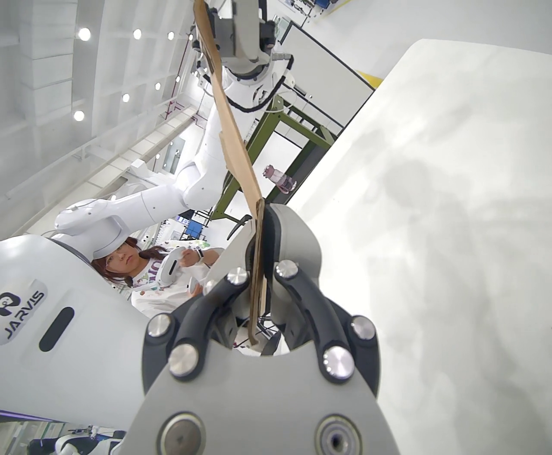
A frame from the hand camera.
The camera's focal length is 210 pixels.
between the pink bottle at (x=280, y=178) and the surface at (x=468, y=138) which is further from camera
pink bottle at (x=280, y=178)
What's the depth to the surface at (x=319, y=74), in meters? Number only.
1.338
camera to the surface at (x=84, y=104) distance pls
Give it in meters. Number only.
4.035
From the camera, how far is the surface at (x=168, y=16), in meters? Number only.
4.718
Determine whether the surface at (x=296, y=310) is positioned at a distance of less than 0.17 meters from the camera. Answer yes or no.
yes
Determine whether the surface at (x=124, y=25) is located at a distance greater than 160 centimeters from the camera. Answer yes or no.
yes
